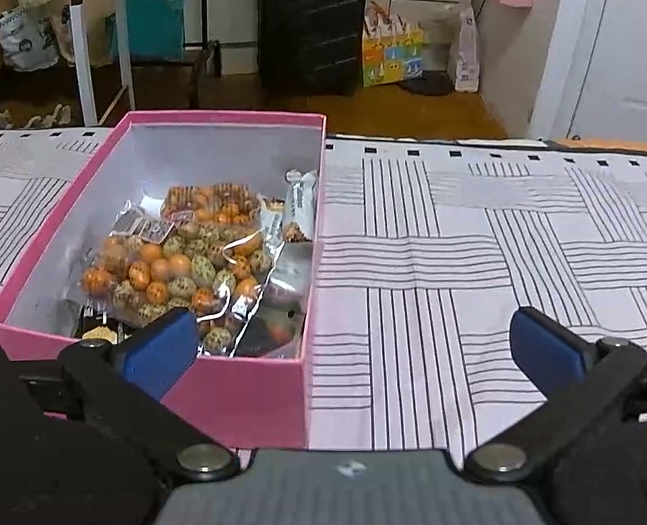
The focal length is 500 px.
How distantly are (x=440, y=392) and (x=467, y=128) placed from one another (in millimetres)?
1412

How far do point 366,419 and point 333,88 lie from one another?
1.526m

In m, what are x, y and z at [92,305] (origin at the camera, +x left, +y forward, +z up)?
(0.165, 0.334, -0.034)

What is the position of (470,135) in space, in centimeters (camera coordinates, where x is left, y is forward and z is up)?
(-48.4, 157.2, 41.1)

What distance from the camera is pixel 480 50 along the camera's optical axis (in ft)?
5.647

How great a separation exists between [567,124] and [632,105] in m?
0.244

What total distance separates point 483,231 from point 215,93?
140.9 centimetres

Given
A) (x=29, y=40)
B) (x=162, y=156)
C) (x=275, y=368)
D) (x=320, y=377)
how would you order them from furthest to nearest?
(x=29, y=40) → (x=162, y=156) → (x=320, y=377) → (x=275, y=368)

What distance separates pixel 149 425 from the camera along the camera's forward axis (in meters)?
0.072

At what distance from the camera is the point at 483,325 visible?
1.337 ft

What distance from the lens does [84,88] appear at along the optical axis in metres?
0.978

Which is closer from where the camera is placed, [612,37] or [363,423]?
[363,423]

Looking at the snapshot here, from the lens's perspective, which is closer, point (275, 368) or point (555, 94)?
point (275, 368)

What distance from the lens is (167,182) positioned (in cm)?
51.2

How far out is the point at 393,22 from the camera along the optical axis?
1699mm

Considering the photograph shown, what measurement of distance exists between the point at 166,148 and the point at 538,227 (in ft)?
1.316

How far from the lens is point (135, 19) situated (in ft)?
4.289

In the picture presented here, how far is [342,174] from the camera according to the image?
576 millimetres

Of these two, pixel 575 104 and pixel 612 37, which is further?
pixel 575 104

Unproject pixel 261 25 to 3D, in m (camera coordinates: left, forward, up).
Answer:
(0.211, 1.507, 0.764)

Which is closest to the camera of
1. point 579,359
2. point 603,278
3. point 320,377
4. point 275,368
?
point 579,359

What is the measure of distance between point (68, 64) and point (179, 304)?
1.506 meters

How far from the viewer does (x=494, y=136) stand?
5.175 feet
